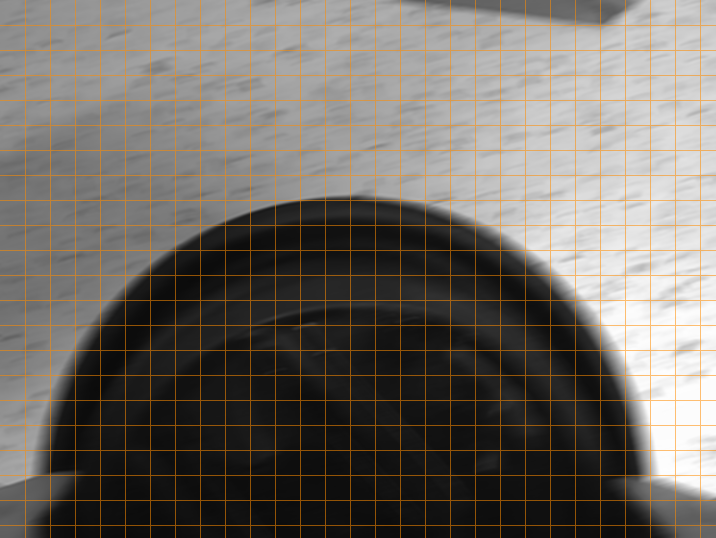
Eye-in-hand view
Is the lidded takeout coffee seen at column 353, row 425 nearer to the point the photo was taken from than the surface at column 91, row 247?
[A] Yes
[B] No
A
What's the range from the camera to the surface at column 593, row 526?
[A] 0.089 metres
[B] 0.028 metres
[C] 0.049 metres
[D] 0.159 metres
A
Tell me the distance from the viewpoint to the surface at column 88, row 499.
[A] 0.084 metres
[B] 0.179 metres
A
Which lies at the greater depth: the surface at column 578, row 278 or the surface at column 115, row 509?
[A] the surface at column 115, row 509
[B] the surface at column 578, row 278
B
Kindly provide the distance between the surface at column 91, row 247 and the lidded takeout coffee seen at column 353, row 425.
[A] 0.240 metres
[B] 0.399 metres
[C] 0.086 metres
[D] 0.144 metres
D
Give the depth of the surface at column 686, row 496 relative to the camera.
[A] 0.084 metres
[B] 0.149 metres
A
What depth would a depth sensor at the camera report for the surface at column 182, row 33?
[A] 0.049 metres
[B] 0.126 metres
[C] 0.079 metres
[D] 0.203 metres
D
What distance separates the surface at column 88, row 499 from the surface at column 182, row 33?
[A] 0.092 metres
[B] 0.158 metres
B
